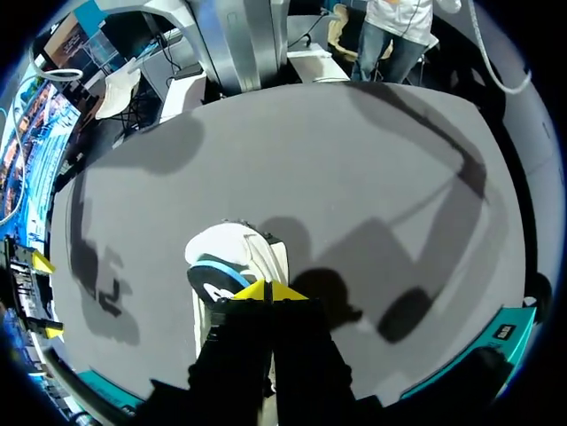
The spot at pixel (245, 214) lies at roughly 24.9 centimeters from the camera.
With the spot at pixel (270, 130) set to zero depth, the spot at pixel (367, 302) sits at -7.8 centimeters.
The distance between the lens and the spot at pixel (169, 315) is 21.7 centimeters.
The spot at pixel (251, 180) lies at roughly 26.2 centimeters from the camera.
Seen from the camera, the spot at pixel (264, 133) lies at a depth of 28.2 centimeters.
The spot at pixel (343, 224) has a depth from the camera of 23.5 centimeters.
